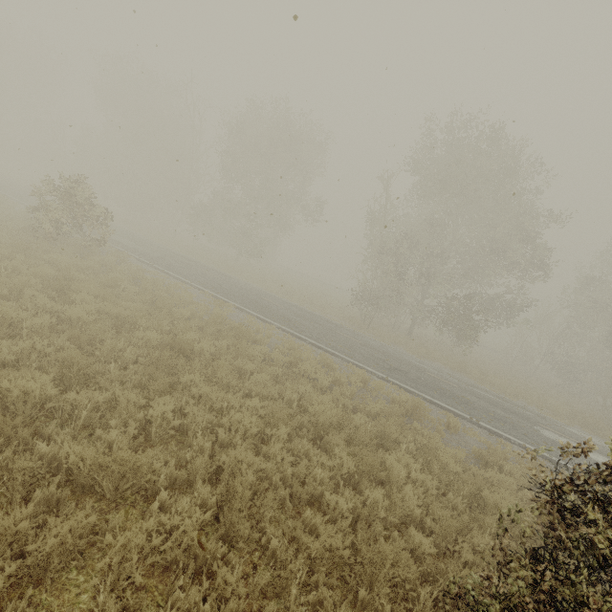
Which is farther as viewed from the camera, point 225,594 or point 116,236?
point 116,236

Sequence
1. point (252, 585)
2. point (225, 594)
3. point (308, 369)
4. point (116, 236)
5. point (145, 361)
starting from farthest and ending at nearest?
point (116, 236) → point (308, 369) → point (145, 361) → point (252, 585) → point (225, 594)

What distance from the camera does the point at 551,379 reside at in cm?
3338

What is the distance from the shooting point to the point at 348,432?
6.79m

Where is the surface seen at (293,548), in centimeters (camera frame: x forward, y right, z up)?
(369, -16, -292)

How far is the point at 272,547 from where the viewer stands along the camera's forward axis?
3.82 metres

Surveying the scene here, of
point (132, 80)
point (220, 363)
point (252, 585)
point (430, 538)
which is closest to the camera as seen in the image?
point (252, 585)

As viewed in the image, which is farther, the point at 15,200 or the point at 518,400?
the point at 15,200

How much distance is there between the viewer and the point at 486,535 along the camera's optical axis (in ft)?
16.7

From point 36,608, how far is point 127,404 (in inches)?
99.4

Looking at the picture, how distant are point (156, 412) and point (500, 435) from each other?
11.2m

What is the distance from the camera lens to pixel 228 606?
304 centimetres

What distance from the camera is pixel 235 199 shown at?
3425 centimetres

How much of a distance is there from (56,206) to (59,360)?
11.4 m

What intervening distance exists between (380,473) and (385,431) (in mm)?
1849

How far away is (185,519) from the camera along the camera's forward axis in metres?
3.31

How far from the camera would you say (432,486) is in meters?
5.99

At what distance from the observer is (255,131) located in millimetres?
28688

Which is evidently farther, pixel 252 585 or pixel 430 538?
pixel 430 538

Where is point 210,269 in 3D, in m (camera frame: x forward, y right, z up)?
(22.11, -6.87, 2.66)
